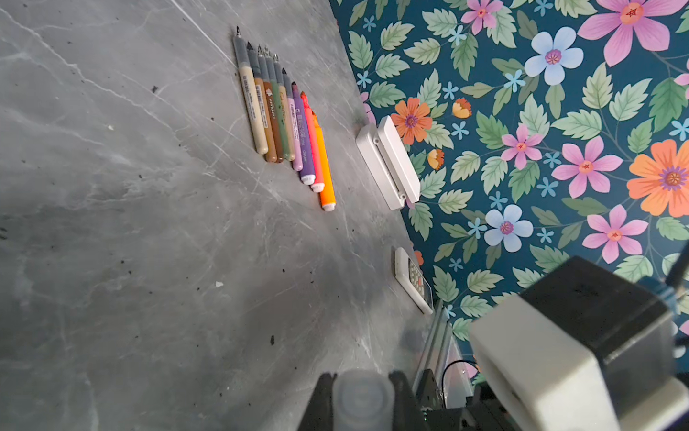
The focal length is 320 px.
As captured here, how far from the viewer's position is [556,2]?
1.695 ft

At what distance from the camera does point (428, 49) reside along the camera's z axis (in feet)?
2.030

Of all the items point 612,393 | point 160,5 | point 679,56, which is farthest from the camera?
point 679,56

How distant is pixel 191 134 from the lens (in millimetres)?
243

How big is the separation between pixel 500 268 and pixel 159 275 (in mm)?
614

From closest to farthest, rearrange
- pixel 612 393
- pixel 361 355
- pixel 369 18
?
1. pixel 612 393
2. pixel 361 355
3. pixel 369 18

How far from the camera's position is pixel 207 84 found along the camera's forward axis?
0.271 m

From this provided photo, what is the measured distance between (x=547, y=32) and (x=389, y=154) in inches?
13.75

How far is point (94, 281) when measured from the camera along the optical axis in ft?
0.545

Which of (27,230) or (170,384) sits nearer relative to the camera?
(27,230)

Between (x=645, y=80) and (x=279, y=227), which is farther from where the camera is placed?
(x=645, y=80)

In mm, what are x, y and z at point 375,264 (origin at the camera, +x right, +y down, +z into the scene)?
(45, 65, 454)

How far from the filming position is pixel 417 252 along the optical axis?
0.699 m

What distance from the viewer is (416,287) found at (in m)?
0.522

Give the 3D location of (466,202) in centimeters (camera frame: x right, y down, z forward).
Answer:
(25.2, -2.4, 64.1)

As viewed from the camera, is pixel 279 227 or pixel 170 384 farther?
pixel 279 227

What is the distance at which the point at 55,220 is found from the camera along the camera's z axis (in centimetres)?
16.0

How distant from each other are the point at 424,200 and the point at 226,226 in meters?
0.503

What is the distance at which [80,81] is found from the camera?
18.7 centimetres

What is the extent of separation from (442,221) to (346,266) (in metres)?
0.353

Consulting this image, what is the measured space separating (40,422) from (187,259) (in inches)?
3.67

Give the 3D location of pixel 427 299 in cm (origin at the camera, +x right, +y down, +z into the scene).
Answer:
(14.6, 13.8, 55.5)

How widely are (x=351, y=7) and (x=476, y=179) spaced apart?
0.426 metres
